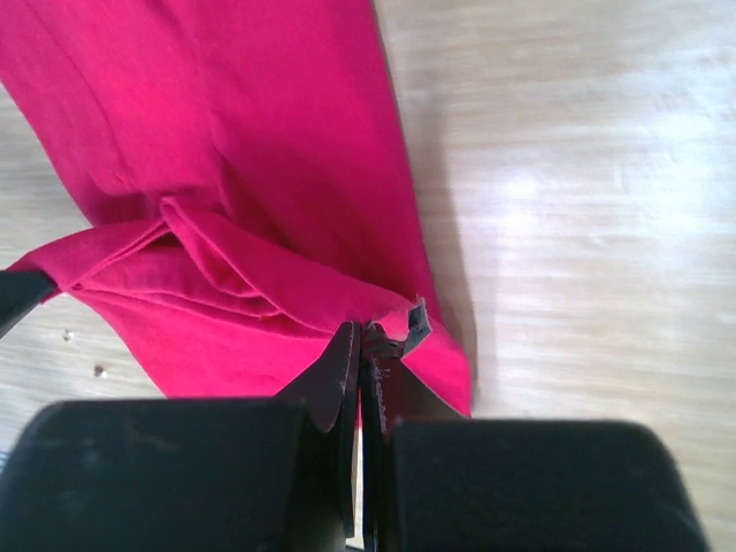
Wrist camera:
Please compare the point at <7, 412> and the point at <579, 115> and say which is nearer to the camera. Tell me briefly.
That would be the point at <579, 115>.
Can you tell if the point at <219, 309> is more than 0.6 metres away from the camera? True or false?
false
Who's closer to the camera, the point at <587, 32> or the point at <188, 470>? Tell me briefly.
The point at <188, 470> sits closer.
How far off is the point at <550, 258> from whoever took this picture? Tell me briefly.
Depth: 0.208 metres.
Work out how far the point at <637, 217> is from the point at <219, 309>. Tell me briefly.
Close to 0.213 metres.
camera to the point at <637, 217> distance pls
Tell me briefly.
About 0.186 metres from the camera.
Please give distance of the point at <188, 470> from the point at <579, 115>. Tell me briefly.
Approximately 0.183 metres.
